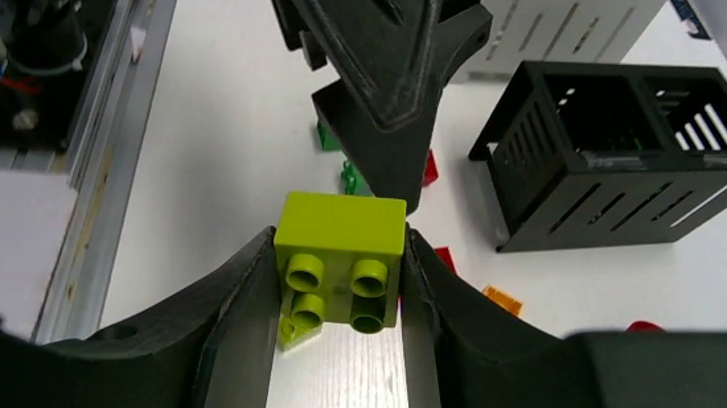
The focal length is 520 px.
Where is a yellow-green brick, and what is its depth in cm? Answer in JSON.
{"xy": [339, 242], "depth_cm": 12.5}
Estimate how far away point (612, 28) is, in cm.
52.4
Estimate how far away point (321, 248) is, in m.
0.125
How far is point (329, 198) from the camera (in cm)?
13.4
